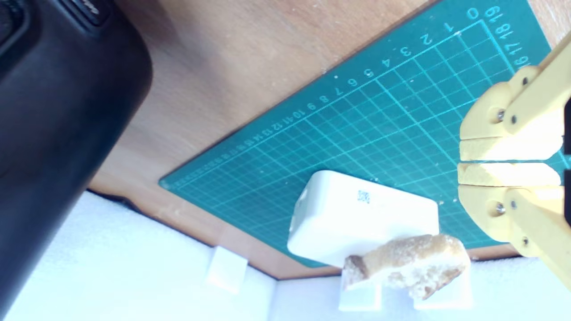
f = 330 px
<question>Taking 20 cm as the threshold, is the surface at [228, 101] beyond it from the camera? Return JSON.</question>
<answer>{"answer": true}</answer>
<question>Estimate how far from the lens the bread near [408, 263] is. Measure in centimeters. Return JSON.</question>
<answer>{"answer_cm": 30.6}</answer>
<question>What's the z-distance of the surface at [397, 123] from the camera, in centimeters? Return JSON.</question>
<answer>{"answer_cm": 29.1}</answer>
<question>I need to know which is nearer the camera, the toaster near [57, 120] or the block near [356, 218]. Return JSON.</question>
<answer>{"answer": "toaster"}</answer>
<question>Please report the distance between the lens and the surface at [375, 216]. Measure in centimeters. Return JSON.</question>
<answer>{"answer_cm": 34.4}</answer>
